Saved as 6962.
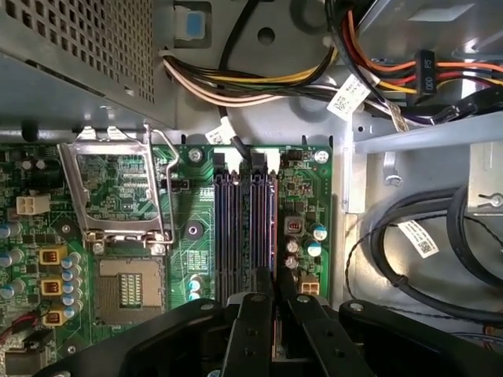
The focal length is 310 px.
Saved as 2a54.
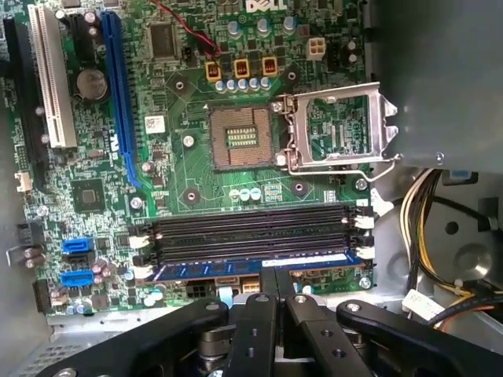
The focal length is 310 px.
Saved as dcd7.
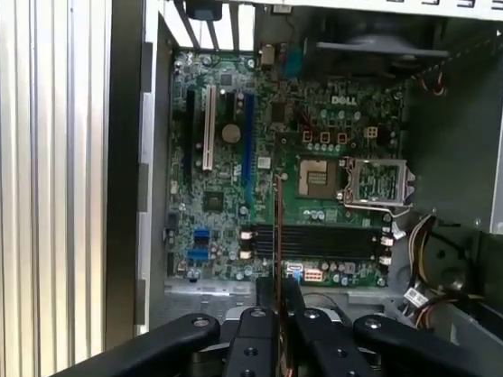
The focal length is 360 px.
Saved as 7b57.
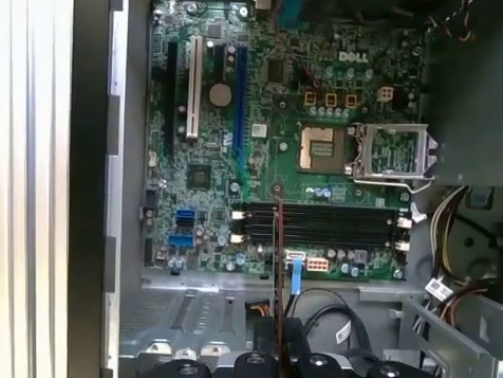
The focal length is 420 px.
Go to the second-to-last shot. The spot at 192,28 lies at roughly 0.31 meters from the camera.
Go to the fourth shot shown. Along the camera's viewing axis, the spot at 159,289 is 0.38 meters out.
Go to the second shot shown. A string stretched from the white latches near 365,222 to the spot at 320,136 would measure 0.06 meters.
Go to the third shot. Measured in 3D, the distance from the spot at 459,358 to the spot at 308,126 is 0.30 meters.
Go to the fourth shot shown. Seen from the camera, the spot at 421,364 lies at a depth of 0.35 meters.
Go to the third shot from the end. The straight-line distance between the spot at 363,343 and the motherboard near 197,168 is 0.15 meters.
